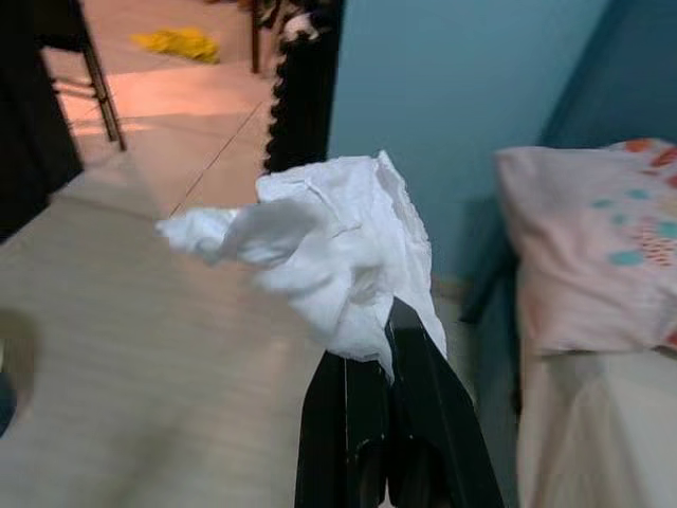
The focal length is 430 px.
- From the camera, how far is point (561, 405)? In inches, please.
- About 23.0 inches.
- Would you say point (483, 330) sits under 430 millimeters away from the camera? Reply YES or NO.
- NO.
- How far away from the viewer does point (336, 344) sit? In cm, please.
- About 7.7 centimeters.
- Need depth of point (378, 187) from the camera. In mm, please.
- About 116 millimeters.
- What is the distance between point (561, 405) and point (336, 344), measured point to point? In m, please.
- About 0.622 meters.
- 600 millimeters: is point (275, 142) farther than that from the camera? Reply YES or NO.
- YES.
